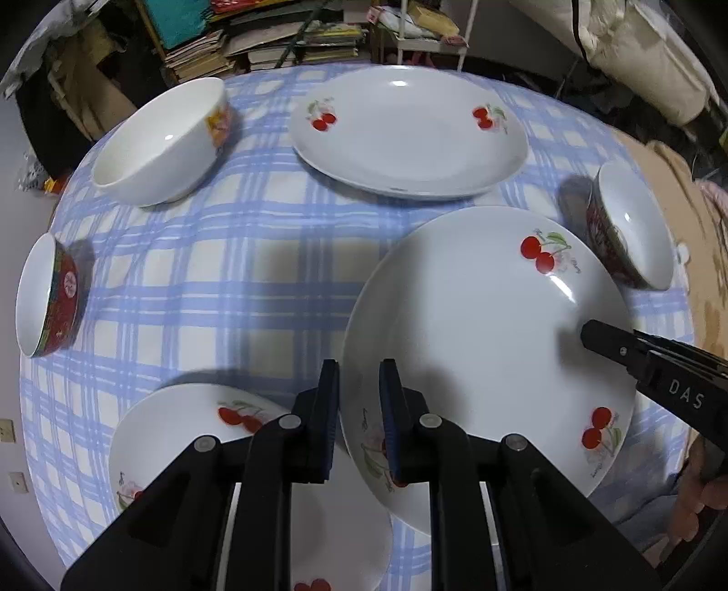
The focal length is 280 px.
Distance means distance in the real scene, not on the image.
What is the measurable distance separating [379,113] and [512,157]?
124mm

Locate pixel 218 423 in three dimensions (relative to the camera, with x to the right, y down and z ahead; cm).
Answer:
(-7.7, 7.0, 12.8)

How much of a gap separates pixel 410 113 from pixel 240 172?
0.158 metres

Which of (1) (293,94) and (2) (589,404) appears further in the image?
(1) (293,94)

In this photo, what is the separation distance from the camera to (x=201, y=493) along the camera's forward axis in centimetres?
4.6

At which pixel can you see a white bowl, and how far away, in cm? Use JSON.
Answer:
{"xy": [164, 141], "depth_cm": 19.1}

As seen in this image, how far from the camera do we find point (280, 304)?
0.163m

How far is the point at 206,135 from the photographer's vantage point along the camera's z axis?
0.493 feet

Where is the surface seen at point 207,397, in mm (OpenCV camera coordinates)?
(-80, 53, 125)

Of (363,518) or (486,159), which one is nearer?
(363,518)

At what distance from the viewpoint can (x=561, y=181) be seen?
0.635 ft

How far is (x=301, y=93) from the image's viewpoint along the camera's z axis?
0.724ft

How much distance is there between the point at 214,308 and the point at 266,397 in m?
0.065

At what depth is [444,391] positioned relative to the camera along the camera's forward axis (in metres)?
0.138

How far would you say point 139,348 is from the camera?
15.6 centimetres

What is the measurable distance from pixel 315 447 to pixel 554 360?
0.146m

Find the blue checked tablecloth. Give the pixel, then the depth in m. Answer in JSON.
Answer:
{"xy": [255, 255], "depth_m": 0.170}

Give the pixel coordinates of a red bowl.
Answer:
[50, 300]

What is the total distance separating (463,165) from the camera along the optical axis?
19.3 cm

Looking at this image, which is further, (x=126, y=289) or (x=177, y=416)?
(x=126, y=289)
